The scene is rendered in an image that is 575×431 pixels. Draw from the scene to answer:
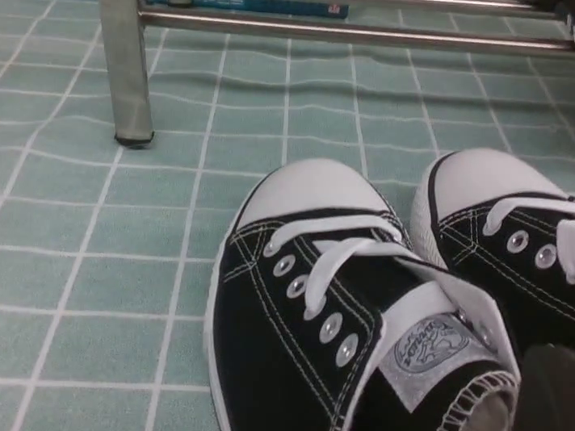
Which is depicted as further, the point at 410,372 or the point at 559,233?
the point at 559,233

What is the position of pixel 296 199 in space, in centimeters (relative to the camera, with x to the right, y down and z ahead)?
(0.4, -0.7, 30.7)

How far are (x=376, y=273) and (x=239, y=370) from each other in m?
0.058

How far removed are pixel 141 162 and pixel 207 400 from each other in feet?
0.575

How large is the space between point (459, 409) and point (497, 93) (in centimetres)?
38.1

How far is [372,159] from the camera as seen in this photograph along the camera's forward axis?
1.437 ft

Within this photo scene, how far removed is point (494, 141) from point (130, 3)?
23.9cm

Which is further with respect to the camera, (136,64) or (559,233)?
(136,64)

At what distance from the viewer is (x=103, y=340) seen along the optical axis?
1.014 ft

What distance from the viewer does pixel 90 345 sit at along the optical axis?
306 mm

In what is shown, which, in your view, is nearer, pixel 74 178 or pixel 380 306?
pixel 380 306

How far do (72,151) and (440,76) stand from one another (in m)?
0.271

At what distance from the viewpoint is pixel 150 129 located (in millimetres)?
428

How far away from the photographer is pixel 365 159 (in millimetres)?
437

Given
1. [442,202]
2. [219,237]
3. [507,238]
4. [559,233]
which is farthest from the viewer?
[219,237]

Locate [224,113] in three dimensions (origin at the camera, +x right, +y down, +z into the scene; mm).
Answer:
(-40, -66, 469)

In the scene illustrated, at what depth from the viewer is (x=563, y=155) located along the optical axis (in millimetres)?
460

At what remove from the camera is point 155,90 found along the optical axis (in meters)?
0.488

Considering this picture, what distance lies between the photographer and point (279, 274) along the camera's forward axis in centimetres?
26.3

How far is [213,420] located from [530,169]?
7.28 inches

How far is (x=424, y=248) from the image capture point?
323 millimetres

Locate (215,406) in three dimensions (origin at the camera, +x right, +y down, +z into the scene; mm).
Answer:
(-26, 70, 265)

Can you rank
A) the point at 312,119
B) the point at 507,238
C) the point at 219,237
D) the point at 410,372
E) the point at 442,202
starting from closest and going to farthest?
the point at 410,372 → the point at 507,238 → the point at 442,202 → the point at 219,237 → the point at 312,119
